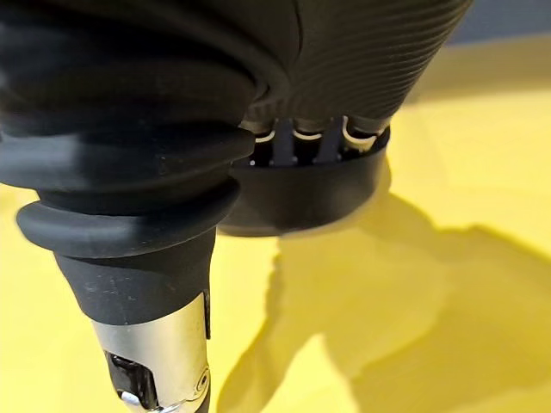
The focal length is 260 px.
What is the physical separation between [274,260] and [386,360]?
71 millimetres

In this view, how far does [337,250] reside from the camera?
0.476 ft

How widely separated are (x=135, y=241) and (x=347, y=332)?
0.323 feet

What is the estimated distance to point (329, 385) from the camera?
0.330ft

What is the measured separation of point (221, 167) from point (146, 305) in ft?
0.124

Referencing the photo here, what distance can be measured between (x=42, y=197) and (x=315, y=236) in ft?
0.420

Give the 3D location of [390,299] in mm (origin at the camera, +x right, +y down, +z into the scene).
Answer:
(55, 37, 120)

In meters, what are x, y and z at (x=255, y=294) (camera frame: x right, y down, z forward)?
(-0.008, 0.040, 0.137)

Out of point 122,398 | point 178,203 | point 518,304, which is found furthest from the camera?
point 518,304

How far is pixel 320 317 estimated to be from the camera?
0.122 m

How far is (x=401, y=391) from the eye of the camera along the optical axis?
0.095 m

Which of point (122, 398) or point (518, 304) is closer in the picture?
point (122, 398)

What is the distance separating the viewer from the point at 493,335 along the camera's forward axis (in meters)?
0.100

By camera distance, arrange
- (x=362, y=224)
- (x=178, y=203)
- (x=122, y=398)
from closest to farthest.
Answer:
(x=178, y=203), (x=122, y=398), (x=362, y=224)

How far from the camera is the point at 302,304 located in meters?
0.129

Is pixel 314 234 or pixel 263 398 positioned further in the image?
pixel 314 234

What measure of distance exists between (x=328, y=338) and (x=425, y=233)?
7.7cm

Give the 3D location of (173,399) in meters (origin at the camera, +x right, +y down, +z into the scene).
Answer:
(-0.031, 0.057, 0.083)

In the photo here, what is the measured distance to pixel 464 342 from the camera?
0.331ft

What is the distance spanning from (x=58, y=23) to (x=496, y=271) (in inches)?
6.36

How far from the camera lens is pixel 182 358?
76 millimetres

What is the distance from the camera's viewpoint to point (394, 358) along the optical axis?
103mm
